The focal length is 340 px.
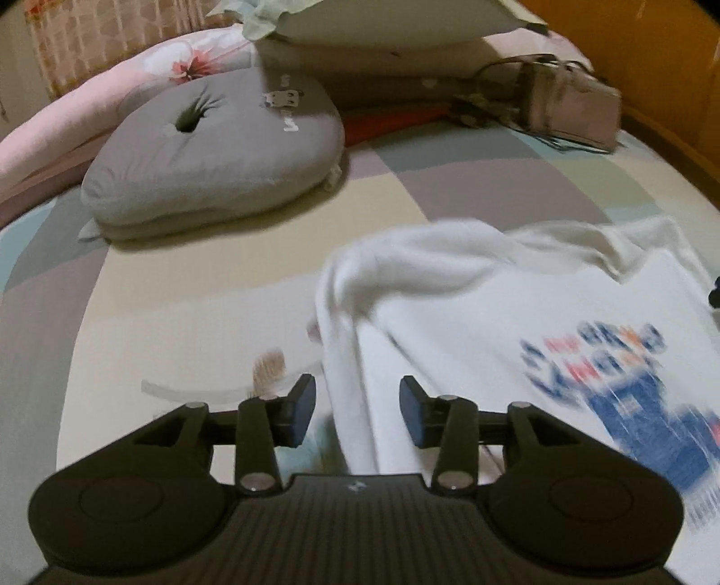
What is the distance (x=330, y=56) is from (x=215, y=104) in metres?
0.197

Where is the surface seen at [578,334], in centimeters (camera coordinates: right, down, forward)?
(16.9, 2.3, 21.7)

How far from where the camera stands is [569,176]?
378 millimetres

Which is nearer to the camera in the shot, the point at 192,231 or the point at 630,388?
the point at 630,388

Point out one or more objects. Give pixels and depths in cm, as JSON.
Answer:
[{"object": "white T-shirt", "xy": [517, 306], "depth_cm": 23.4}]

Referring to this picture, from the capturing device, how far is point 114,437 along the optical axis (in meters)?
0.178

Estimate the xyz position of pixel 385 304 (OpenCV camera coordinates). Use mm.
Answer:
(20, 0, 230)

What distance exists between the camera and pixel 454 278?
9.81 inches

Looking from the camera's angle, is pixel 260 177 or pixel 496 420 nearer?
pixel 496 420

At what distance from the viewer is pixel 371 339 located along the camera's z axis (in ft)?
0.695

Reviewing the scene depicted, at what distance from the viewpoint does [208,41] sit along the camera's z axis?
381 millimetres

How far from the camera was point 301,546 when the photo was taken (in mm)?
44

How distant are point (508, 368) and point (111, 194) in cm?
38.3

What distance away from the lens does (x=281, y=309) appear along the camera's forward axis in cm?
25.1

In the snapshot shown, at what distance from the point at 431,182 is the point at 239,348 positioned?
0.270 meters

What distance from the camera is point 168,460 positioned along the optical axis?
6.1cm

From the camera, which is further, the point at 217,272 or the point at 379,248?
the point at 217,272

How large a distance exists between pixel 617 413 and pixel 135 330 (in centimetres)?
37.4
